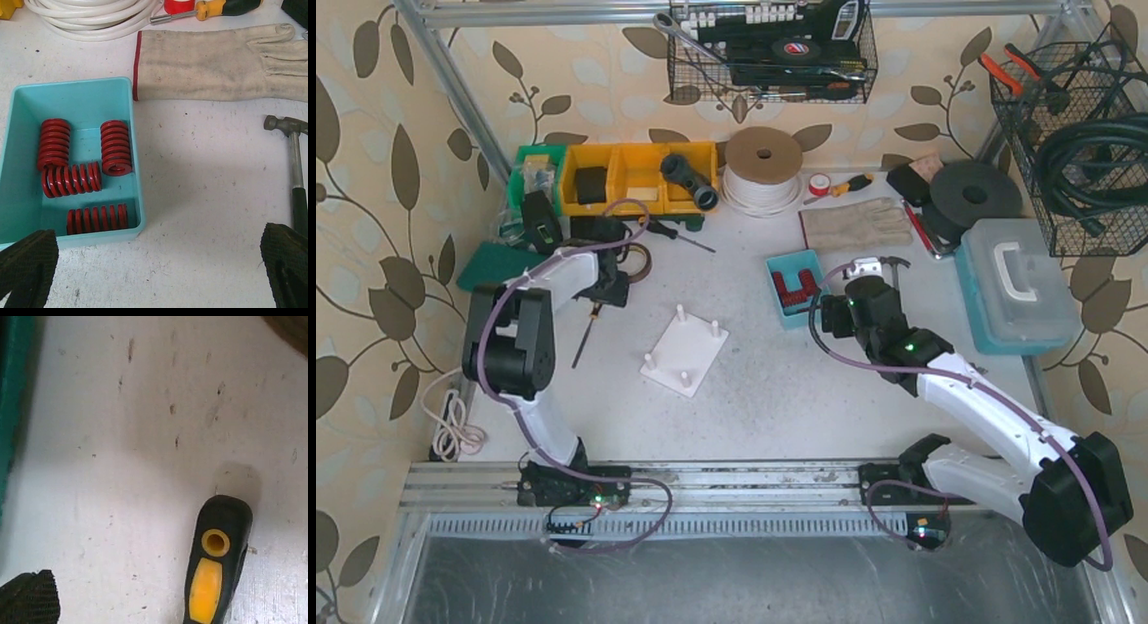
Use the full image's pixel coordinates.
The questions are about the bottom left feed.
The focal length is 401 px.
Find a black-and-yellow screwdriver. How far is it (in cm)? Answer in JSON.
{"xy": [211, 601], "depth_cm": 11.8}
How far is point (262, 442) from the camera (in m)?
0.122
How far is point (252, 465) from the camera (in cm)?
12.4
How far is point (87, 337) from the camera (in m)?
0.135
